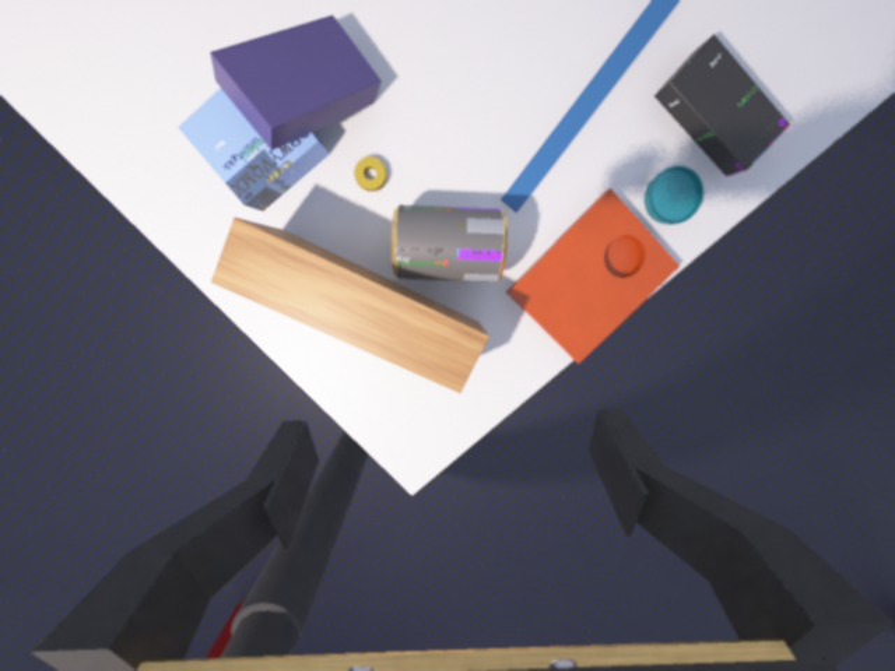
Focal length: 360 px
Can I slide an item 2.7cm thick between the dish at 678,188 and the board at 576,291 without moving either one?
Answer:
No
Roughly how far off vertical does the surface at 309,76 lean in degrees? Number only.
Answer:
60
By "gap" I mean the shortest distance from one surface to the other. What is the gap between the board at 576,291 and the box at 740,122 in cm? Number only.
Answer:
10.2
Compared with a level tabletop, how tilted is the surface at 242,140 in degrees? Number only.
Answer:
0
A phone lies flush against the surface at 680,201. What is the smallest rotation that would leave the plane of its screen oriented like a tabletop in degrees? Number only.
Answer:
0
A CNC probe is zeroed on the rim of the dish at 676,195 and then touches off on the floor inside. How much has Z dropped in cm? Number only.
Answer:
0.9
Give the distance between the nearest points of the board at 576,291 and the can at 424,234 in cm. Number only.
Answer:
2.4
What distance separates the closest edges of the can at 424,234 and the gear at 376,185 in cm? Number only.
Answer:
3.6
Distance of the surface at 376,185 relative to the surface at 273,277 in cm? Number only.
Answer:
15.1
